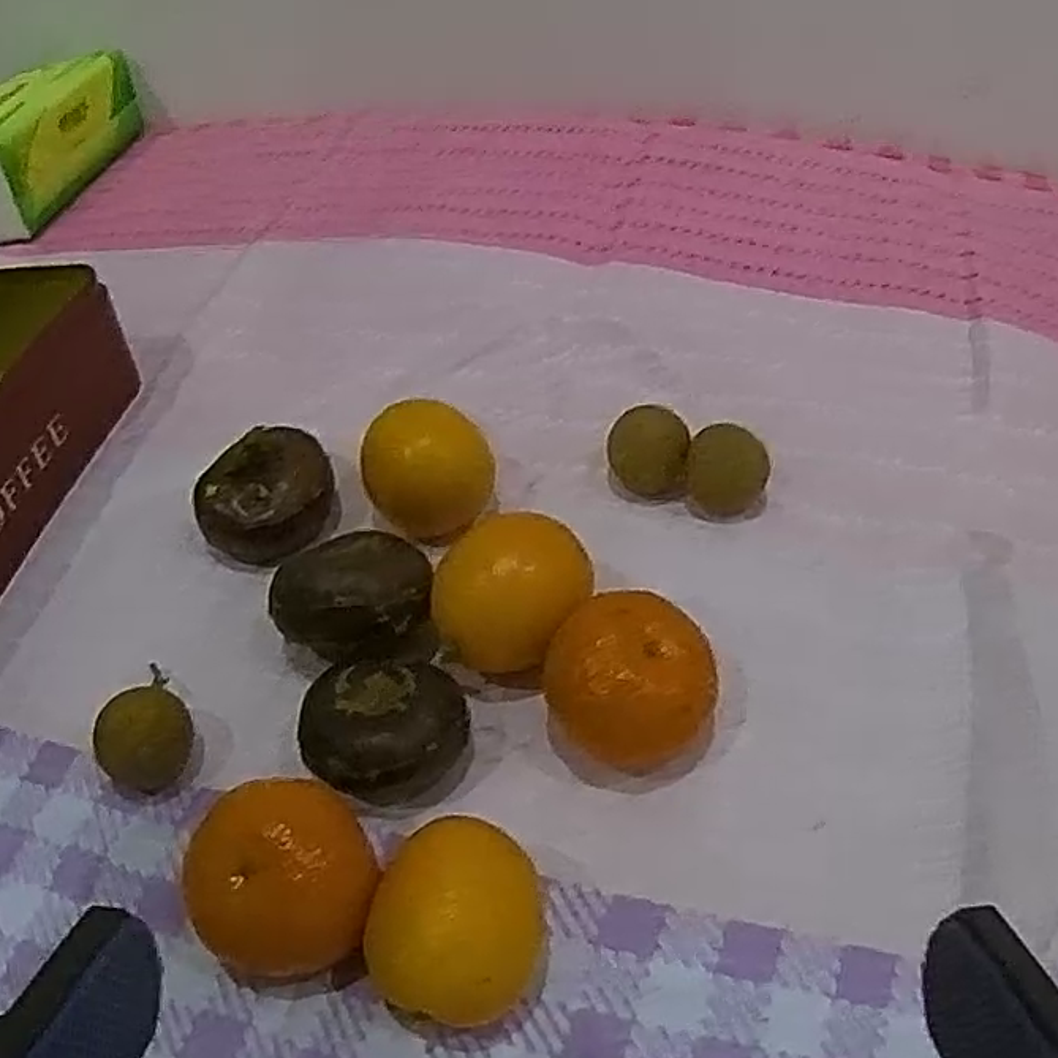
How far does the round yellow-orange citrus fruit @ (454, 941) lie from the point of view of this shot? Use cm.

17.0 cm.

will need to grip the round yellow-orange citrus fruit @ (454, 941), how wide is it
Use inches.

1.3 in.

